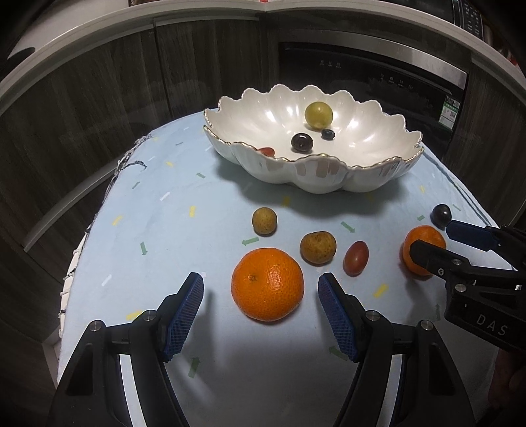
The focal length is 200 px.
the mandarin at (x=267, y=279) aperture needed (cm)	4.5
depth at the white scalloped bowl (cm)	25.3
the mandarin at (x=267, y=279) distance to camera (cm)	11.1
